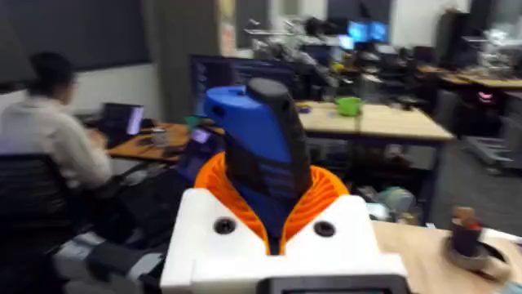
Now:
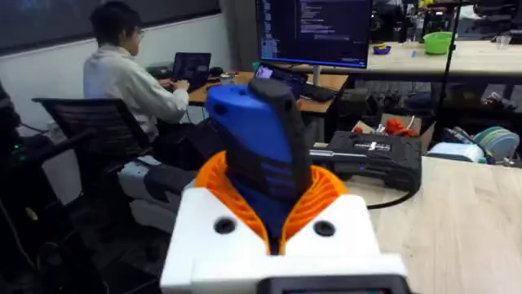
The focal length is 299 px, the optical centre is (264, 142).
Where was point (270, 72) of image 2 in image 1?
[205, 135]
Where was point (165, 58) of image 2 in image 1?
[90, 106]
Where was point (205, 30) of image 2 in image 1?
[136, 79]
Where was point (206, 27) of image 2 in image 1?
[136, 76]
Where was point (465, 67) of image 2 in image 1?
[372, 129]
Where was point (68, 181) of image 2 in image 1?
out of view
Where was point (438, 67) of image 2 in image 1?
[351, 127]
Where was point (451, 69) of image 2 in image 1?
[362, 131]
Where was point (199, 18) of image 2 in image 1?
[130, 67]
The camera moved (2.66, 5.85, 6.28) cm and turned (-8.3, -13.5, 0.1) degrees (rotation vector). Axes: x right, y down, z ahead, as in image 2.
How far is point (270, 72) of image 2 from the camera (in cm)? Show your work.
Match in image 1: (205, 135)
Lens distortion: small
With the camera's turn undone = (205, 135) rotated by (8.3, 13.5, -0.1) degrees = (276, 92)
Shift in y = 92 - 72 = 20 px
Pixels from centre = 92 - 142 = -50 px
Depth = (focal length * move down - pixels from centre * move ahead) / shift = (299 * 5.85 - (-50) * 6.28) / 20 = (1749.15 - (-314)) / 20 = 2063.15 / 20 = 103.2 cm
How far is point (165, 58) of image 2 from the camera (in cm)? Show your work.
Match in image 1: (90, 106)
Lens distortion: small
With the camera's turn undone = (90, 106) rotated by (8.3, 13.5, -0.1) degrees = (171, 67)
Shift in y = 67 - 58 = 9 px, too small to triangulate
Depth by eye ≈ 254.6 cm
